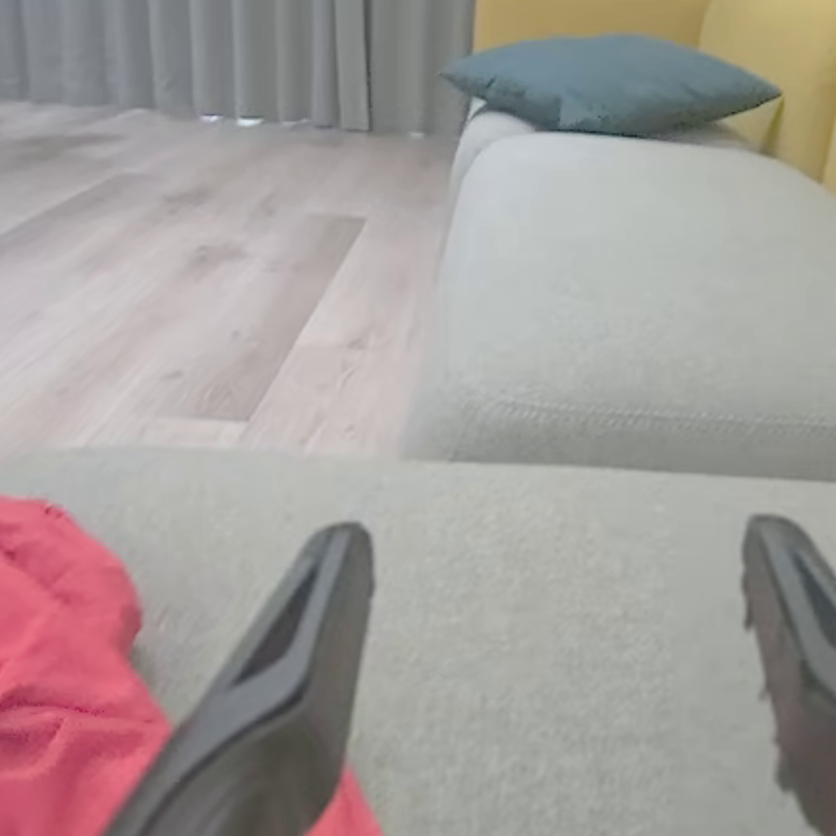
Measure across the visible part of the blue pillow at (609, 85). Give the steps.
Real size ≈ 60.5 cm
Edges: (454, 85), (775, 85)
Size in pixels = 775 - 454 = 321 px
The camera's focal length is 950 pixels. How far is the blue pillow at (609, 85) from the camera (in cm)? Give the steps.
Depth = focal length * real size / size in pixels = 950 * 60.5 / 321 = 179.0 cm
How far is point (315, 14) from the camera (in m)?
3.394
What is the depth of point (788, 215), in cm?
111.1
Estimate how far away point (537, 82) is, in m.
1.644
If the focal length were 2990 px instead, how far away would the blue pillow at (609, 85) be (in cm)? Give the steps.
Depth = focal length * real size / size in pixels = 2990 * 60.5 / 321 = 563.5 cm
